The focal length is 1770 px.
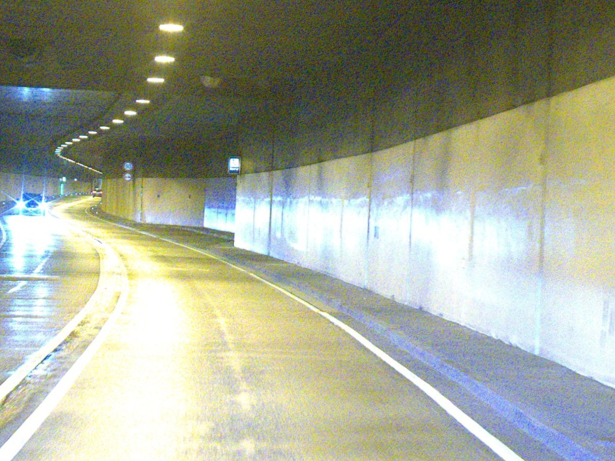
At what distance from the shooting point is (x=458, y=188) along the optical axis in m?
25.2

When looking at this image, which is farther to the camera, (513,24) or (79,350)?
(513,24)

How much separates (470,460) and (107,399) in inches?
170

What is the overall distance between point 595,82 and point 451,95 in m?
9.75

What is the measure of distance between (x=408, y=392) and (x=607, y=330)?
79.0 inches

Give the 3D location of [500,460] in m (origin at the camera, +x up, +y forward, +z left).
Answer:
(-1.41, 10.91, -1.19)

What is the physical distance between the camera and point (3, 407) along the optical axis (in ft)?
45.1

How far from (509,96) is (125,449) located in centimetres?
1089

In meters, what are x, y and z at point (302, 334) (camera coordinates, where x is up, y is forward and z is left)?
(-1.25, 21.32, 0.06)

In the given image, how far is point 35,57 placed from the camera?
44.9 metres

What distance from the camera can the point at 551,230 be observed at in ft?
60.5

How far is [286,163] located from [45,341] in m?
34.3

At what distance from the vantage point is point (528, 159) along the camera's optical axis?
1977 centimetres

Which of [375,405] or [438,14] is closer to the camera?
[375,405]

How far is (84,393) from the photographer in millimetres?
14734

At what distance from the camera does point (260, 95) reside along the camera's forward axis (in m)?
55.4

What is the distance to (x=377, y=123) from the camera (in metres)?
35.5

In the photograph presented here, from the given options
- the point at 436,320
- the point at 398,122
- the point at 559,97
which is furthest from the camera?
the point at 398,122

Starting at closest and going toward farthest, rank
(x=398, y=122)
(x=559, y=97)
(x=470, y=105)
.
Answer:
(x=559, y=97), (x=470, y=105), (x=398, y=122)

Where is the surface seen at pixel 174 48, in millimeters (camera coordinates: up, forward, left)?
(3787, 37099, 2804)

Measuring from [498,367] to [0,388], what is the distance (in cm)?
448

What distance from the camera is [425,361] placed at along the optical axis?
1773cm

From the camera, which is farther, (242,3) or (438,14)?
(242,3)
